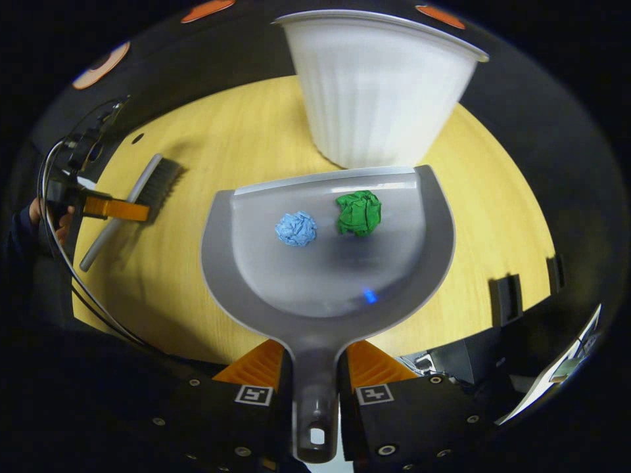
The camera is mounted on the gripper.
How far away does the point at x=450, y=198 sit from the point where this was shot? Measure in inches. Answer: 9.7 in.
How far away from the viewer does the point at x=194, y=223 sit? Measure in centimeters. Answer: 27.0 cm.
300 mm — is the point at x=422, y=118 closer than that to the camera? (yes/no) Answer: Yes.
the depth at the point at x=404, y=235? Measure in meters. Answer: 0.180 m.
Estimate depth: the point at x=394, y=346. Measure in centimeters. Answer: 19.4 cm.
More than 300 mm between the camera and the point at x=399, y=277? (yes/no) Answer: No.
